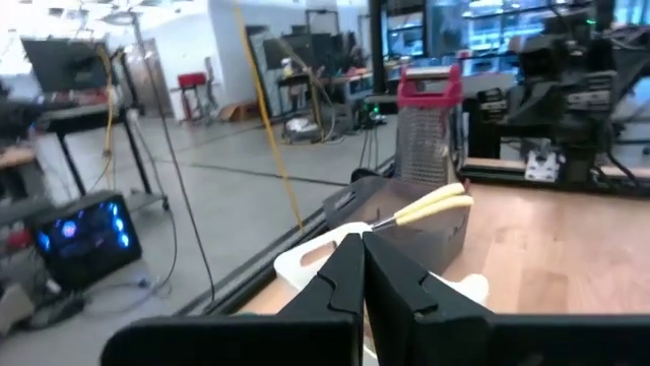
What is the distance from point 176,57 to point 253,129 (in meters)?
1.686

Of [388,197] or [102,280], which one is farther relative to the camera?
[102,280]

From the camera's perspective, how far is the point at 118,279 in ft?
6.919

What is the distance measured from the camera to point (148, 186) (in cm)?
326.9

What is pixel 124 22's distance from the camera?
157.29 inches

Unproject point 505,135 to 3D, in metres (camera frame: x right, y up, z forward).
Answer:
(0.535, 0.153, 0.987)

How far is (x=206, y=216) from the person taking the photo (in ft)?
9.393

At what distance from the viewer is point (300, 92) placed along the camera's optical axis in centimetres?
557.7

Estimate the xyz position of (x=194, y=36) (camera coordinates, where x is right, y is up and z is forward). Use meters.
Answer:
(-2.187, 2.465, 5.360)

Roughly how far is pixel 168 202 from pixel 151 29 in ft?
10.747

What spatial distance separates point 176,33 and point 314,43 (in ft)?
7.261

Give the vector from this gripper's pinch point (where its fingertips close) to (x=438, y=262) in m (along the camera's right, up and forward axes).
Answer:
(0.133, -0.080, 0.315)

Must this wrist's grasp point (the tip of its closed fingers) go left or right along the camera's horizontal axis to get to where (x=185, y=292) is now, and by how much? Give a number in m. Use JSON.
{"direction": "left", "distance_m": 0.839}

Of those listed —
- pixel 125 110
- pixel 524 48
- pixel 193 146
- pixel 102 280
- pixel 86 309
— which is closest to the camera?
pixel 524 48

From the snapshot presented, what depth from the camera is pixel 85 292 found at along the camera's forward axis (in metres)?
2.020

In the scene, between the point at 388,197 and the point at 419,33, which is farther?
the point at 419,33

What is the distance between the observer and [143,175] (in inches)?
126.93

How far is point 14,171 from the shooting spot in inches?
80.87

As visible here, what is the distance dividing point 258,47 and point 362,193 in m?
5.302

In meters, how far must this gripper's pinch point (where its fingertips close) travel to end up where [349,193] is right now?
0.461

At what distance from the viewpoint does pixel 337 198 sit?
54.7cm

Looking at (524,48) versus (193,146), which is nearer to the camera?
(524,48)

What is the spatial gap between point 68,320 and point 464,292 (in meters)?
2.239

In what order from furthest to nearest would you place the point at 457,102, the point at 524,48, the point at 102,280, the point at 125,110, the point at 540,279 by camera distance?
1. the point at 125,110
2. the point at 102,280
3. the point at 457,102
4. the point at 524,48
5. the point at 540,279

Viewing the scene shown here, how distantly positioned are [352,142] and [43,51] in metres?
3.400

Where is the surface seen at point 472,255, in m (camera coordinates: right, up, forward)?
(0.211, -0.101, 0.477)

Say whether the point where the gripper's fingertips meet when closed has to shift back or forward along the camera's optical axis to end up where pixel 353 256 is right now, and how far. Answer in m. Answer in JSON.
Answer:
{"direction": "back", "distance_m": 0.025}
